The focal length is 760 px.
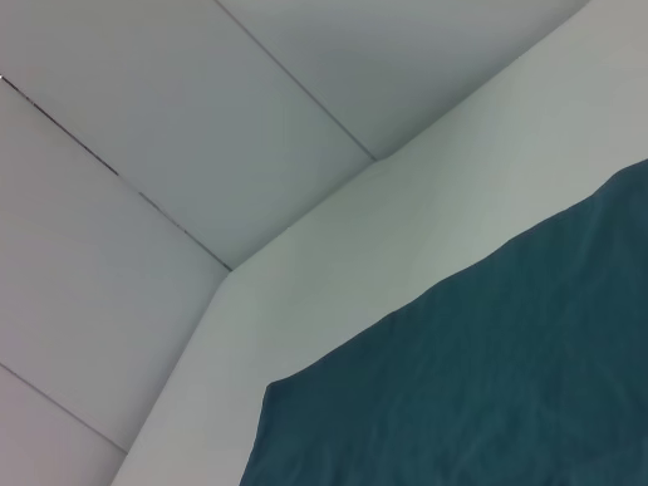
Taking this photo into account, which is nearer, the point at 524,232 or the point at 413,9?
the point at 524,232

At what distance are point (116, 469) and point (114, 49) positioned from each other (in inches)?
23.86

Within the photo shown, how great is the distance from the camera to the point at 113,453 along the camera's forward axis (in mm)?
1102

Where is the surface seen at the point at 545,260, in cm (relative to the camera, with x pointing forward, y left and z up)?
(57.8, -16.9, -1.3)

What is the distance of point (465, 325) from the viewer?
604 mm

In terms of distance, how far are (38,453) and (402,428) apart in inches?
25.78

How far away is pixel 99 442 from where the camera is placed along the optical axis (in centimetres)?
109.5

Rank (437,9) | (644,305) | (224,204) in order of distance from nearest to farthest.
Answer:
1. (644,305)
2. (437,9)
3. (224,204)

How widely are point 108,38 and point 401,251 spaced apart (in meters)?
0.581

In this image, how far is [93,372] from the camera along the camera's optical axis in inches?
44.48

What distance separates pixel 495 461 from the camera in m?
0.464

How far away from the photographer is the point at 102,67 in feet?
3.778

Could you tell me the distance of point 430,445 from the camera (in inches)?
20.86

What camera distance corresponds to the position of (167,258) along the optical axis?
4.236 ft

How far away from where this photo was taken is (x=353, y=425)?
635mm

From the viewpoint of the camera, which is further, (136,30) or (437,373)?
(136,30)

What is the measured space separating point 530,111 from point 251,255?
0.634m

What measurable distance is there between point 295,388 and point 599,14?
1.706 feet

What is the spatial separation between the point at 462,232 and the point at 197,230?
68.4 cm

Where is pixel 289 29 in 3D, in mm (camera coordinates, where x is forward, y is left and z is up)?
(1018, 46, 284)

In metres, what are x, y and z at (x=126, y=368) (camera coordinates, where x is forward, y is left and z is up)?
(1.166, 0.301, -0.191)

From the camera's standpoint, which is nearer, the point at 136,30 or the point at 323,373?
the point at 323,373

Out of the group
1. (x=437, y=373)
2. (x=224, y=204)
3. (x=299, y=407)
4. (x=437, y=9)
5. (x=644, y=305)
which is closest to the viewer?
(x=644, y=305)
